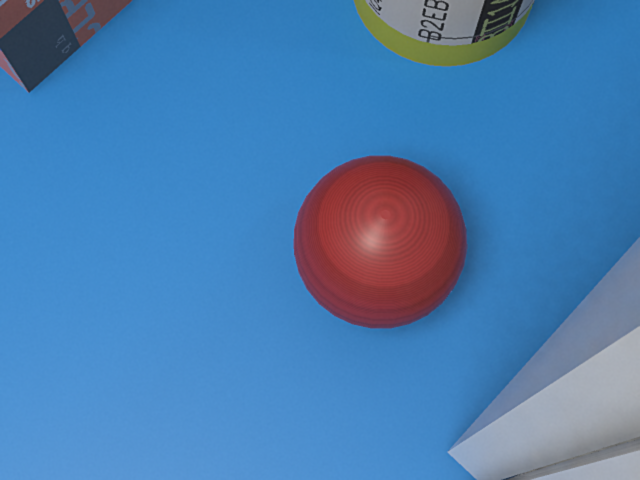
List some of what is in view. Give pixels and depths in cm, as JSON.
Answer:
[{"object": "ball", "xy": [380, 242], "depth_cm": 26.0}]

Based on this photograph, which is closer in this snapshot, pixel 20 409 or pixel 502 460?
pixel 502 460

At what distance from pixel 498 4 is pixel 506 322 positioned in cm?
9.8

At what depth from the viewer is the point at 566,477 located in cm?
16.8

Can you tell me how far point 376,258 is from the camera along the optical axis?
26.1cm

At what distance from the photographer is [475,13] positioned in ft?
0.975

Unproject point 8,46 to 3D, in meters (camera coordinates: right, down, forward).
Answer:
(-0.096, -0.059, 0.299)

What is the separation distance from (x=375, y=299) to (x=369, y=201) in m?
0.027

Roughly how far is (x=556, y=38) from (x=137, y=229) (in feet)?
0.510

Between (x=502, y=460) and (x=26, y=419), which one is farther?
(x=26, y=419)

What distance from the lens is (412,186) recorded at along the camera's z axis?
0.267m

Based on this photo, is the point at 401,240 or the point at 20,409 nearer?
the point at 401,240

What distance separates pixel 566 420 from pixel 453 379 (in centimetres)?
12.9

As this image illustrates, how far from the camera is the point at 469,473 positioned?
291mm

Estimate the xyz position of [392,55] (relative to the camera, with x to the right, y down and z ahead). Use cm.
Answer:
(2.5, -6.3, 33.1)

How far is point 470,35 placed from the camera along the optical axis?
31.0 centimetres

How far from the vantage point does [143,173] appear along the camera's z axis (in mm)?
319

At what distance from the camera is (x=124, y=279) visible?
308mm
